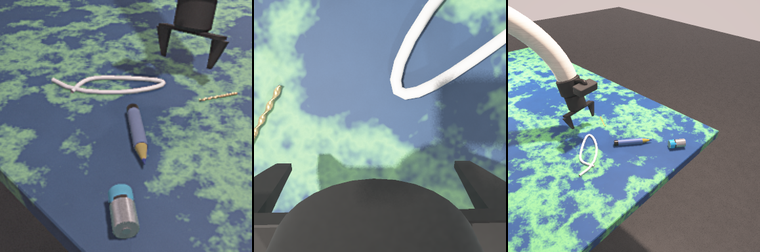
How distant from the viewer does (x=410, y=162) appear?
15.2 cm

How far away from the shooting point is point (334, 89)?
151 millimetres

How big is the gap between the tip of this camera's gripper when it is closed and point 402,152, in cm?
3.3

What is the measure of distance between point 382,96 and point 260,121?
0.075 m

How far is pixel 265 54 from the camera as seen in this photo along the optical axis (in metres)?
0.151

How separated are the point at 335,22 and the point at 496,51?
9.5cm

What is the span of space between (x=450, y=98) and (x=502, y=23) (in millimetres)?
51

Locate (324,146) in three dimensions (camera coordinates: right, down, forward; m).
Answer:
(-0.034, 0.012, 0.153)

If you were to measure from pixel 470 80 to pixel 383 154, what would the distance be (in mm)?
67

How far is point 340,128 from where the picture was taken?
152mm

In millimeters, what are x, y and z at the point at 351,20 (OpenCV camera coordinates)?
(-16, -62, 148)

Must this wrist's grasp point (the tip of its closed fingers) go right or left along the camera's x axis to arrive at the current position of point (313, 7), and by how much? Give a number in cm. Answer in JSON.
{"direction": "left", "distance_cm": 3.6}

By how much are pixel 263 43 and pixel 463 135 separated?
13.1 centimetres

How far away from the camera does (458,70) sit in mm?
141

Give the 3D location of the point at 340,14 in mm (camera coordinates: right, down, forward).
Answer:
(-23, -65, 148)

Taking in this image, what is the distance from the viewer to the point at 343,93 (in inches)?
5.93

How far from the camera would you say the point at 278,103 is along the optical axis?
0.153 meters

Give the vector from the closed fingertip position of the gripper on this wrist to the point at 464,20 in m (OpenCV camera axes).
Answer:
(0.051, -0.080, 0.022)

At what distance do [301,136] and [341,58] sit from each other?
0.053 metres

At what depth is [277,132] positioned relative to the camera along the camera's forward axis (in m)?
0.154

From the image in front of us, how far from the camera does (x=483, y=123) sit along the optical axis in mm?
149
